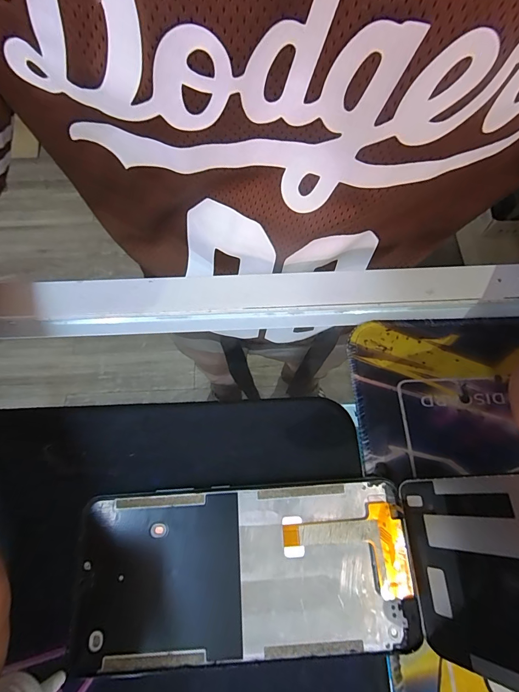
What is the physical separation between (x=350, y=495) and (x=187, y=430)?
9.4cm

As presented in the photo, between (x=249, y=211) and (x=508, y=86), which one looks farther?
(x=249, y=211)

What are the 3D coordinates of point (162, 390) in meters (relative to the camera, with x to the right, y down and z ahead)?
(-0.351, 0.159, 1.288)

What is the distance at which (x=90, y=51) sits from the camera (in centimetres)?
15.0

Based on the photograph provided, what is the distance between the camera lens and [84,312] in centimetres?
23.2

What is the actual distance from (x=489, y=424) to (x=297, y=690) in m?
0.166

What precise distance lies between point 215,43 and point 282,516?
0.680 feet

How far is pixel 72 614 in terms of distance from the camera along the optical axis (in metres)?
0.166

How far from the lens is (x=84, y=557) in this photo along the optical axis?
0.571 feet

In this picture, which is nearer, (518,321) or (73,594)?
(73,594)

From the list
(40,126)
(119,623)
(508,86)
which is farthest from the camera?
(40,126)

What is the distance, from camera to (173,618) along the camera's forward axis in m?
0.165

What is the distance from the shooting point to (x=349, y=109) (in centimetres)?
15.6

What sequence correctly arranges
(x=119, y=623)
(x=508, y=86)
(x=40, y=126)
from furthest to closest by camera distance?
(x=40, y=126), (x=119, y=623), (x=508, y=86)

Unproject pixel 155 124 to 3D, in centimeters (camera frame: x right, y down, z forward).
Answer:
(-5.0, -10.7, 17.1)

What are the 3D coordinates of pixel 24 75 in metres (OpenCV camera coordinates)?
(-0.117, -0.135, 0.178)

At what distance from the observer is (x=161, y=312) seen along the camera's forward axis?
0.232 metres

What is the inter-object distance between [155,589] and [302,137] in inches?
9.05

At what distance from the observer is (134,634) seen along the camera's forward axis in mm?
163

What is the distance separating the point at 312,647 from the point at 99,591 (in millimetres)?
102

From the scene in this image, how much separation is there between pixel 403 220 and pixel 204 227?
134 mm

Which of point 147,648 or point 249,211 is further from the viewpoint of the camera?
point 249,211

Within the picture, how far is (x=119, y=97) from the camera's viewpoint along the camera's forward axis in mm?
162
